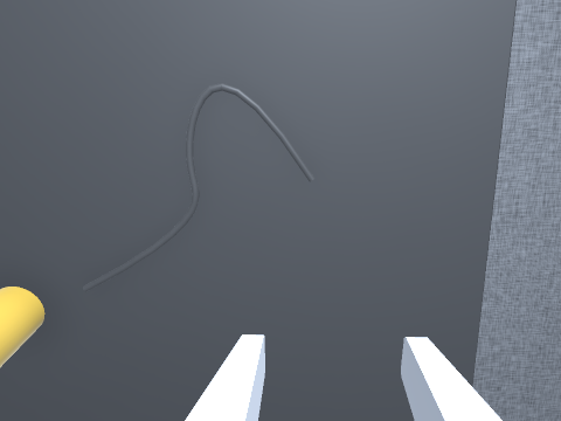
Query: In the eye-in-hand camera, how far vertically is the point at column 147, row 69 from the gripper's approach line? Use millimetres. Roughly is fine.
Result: 109 mm up.
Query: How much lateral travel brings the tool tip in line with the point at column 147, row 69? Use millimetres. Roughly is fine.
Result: 138 mm to the left.
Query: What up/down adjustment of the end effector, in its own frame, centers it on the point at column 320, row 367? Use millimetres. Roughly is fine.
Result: 176 mm down.
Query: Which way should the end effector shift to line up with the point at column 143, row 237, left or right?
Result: Left.
